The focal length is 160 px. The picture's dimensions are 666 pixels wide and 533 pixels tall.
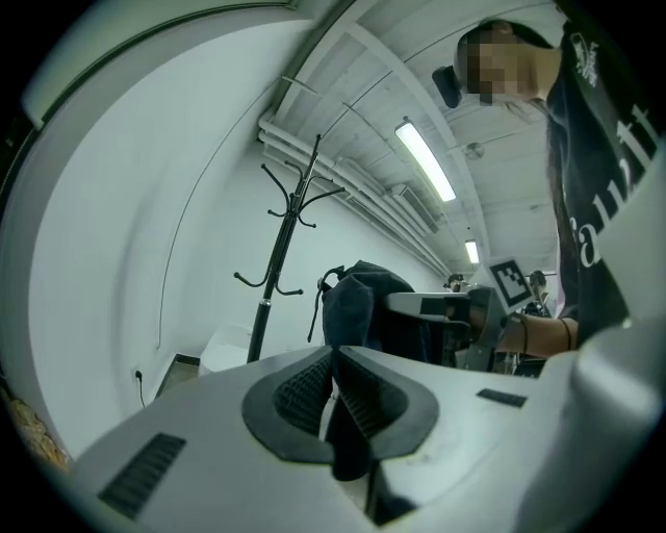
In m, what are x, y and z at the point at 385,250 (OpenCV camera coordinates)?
(0.932, -0.282, 2.774)

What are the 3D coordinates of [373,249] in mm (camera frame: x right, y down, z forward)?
(652, -279, 2593)

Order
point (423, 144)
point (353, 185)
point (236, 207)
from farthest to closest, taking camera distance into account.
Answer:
point (353, 185) → point (236, 207) → point (423, 144)

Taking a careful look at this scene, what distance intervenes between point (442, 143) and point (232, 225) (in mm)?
2351

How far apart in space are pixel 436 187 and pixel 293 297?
2.161m

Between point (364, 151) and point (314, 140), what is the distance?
2.138 ft

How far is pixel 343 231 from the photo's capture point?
2.255 metres

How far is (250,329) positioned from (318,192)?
73.27 inches

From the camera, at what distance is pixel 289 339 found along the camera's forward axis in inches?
69.84

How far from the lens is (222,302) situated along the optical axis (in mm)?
1375

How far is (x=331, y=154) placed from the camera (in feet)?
6.108

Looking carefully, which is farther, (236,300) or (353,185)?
(353,185)

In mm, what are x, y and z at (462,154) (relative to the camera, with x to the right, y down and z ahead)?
(1308, -1138, 1132)

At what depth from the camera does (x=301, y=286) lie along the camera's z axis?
1870 millimetres

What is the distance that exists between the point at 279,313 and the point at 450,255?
13.814 feet

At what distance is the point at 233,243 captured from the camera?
1459 mm

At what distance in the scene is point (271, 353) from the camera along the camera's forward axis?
164.9 cm

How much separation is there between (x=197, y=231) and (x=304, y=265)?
118.8cm

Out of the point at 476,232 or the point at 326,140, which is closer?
the point at 326,140

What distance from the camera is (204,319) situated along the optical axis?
1.265 m

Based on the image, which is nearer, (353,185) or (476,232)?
(353,185)

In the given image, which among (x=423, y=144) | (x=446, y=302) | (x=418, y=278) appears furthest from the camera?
(x=418, y=278)

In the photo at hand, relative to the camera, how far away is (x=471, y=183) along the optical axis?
1406mm
